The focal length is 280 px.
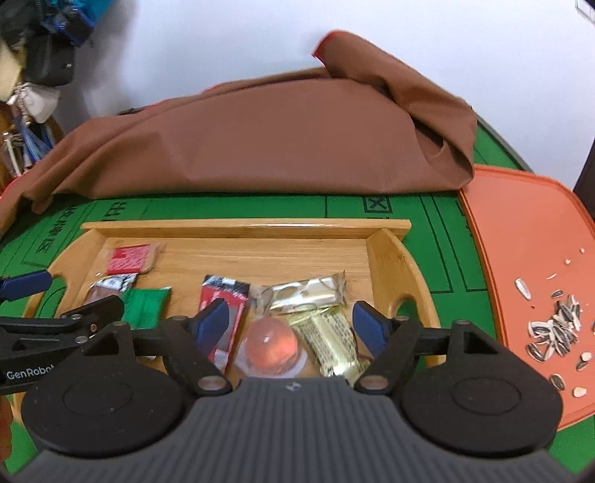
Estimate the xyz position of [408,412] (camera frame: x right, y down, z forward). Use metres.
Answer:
(0.023, 0.036, 0.045)

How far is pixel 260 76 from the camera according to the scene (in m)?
0.711

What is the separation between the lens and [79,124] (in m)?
0.828

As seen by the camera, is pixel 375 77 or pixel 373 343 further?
pixel 375 77

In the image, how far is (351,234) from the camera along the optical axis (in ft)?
0.840

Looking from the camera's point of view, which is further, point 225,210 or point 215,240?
point 225,210

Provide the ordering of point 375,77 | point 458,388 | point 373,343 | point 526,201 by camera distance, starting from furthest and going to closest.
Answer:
point 375,77 → point 526,201 → point 373,343 → point 458,388

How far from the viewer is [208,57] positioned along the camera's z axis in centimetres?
66.9

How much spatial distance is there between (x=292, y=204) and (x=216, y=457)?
0.292 m

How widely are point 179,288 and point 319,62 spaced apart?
714 millimetres

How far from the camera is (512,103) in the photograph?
622 mm

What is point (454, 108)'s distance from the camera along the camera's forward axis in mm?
338

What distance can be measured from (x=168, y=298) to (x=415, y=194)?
298mm

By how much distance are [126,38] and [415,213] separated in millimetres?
968

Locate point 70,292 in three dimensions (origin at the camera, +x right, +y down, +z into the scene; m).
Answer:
(-0.241, 0.059, 0.220)

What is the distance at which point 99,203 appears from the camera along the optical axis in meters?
0.355

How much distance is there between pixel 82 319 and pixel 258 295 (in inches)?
5.30

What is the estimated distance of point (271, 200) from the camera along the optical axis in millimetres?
322

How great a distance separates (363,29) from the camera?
1.899ft

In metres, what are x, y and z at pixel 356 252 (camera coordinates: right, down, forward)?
(0.055, 0.014, 0.248)

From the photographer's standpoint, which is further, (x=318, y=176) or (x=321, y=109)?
(x=321, y=109)

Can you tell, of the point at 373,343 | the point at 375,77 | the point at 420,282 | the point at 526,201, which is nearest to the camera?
the point at 373,343

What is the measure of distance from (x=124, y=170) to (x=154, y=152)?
2.29 inches
